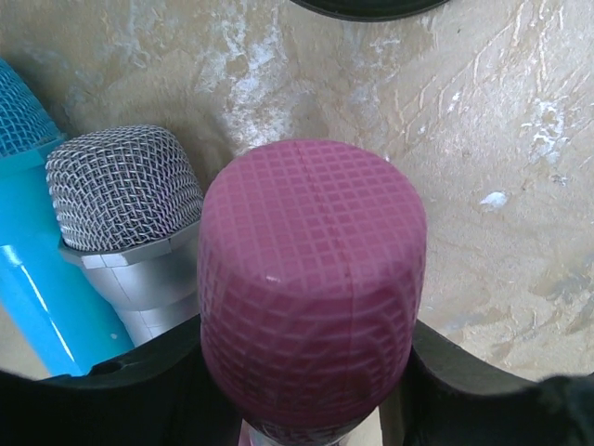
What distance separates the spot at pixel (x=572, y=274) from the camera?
approximately 16.1 centimetres
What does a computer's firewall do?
Filters network traffic to block unwanted connections
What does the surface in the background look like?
Mottled beige-brown, with pale patches
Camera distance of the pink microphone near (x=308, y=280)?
approximately 7.3 centimetres
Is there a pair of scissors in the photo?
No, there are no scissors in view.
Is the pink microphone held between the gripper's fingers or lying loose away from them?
Held between the fingers
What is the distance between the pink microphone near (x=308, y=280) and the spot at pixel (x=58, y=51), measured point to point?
approximately 13.5 centimetres
